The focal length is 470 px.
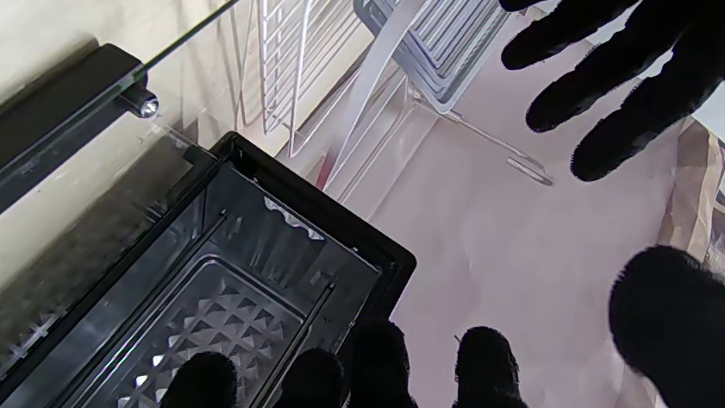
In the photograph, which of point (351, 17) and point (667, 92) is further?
point (351, 17)

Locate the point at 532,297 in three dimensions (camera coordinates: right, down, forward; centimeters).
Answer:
(25.1, 13.8, 67.8)

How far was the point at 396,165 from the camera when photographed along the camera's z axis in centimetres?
74.9

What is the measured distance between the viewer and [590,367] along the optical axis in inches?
25.26

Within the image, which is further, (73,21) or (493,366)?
(73,21)

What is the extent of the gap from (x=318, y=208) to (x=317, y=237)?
0.029m

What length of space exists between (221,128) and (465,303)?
1.445 feet

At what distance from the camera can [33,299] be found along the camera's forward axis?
0.941 feet

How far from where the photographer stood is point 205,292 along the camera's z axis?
0.445 metres

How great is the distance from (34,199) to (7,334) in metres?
0.109

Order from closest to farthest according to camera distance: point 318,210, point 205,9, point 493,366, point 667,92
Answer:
point 493,366 → point 667,92 → point 205,9 → point 318,210

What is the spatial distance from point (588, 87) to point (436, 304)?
496 mm

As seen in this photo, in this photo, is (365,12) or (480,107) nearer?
(365,12)

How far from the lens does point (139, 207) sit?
332 mm

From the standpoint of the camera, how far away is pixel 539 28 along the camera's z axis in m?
0.236

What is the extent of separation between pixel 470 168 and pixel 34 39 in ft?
2.161

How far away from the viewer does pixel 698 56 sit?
177 mm

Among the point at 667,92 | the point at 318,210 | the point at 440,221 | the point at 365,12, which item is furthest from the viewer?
the point at 440,221

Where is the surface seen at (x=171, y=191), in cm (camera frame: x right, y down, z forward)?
(-12.4, -0.8, 32.0)

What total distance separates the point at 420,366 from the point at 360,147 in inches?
13.42

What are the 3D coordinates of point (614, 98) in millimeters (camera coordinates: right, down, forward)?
(474, -198, 853)

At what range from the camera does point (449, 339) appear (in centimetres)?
64.3

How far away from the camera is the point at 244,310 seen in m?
0.450
